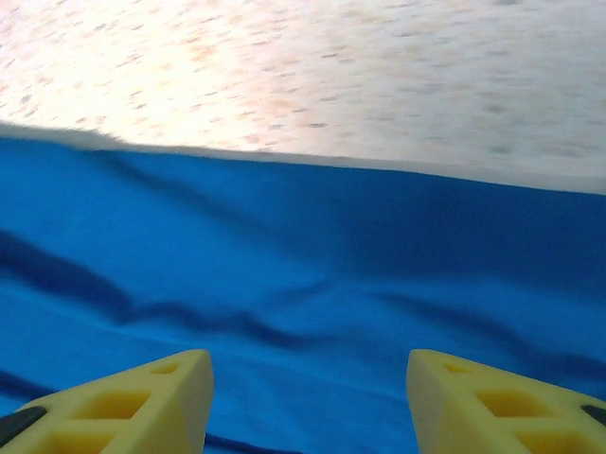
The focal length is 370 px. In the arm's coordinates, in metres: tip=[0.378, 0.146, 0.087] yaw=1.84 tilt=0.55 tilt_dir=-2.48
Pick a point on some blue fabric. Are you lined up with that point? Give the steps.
Blue fabric: at (308, 273)
Going straight down, the gripper lands at: (346, 318)
Error right in the image ≈ -0.017 m
Error up in the image ≈ 0.019 m
Image right, in the arm's axes = (cos(yaw), sin(yaw)) = (cos(1.84), sin(1.84)) = (-0.266, 0.964)
Image up, in the arm's axes = (-sin(yaw), cos(yaw)) = (-0.964, -0.266)
Move = error right × image right + error up × image up = -0.017 × (-0.266, 0.964) + 0.019 × (-0.964, -0.266) = (-0.014, -0.021) m
New position = tip + move = (0.378, 0.146) + (-0.014, -0.021) = (0.364, 0.125) m
Distance to move = √((-0.014)² + (-0.021)²) = 0.025 m
Lined up (within 0.02 m)? 0.025 ≥ 0.02, so no
